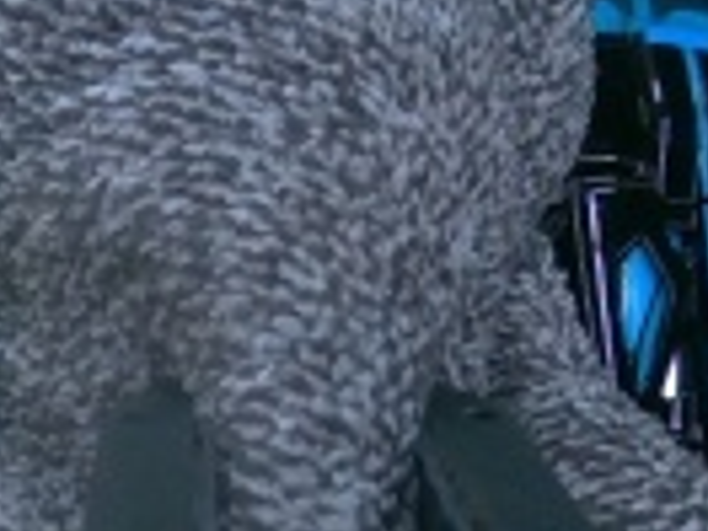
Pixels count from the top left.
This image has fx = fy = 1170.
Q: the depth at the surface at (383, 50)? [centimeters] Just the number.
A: 9
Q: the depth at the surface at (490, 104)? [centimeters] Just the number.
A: 10
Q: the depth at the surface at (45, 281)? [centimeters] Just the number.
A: 9
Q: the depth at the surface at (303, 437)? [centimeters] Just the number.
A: 8
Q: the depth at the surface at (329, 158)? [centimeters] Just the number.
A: 9
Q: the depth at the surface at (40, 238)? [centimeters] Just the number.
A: 9
